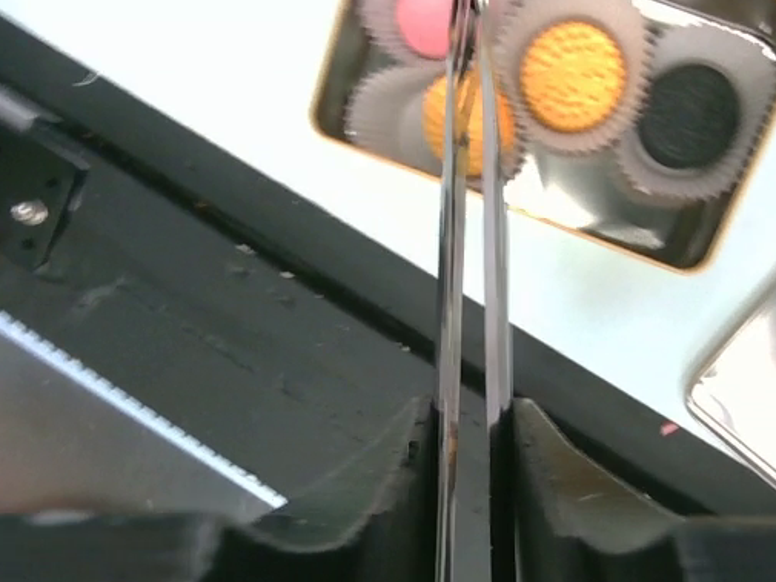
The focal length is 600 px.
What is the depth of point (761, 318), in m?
0.299
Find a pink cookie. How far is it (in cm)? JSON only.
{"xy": [424, 3], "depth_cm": 28.0}
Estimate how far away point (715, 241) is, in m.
0.250
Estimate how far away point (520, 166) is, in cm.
29.1
